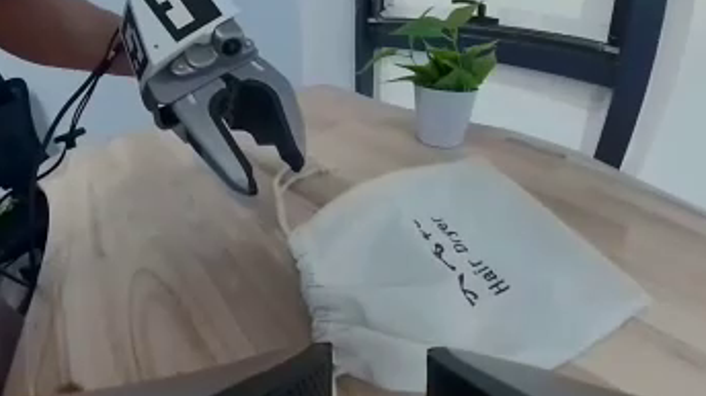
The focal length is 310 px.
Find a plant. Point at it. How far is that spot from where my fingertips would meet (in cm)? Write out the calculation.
Where the fingertips would meet: at (370, 351), depth ≈ 10.7 cm
Plant: at (452, 66), depth ≈ 46.4 cm
Ahead = object depth − fingertip depth = 46.4 − 10.7 = 35.7 cm
Right of the fingertips ≈ 10.6 cm
Down from the fingertips ≈ -27.3 cm
Distance = √(ahead² + right² + down²) = √(35.7² + 10.6² + (-27.3)²) = 46.2 cm
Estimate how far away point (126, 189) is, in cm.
37.0
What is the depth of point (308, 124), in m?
0.603
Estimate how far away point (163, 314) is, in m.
0.208
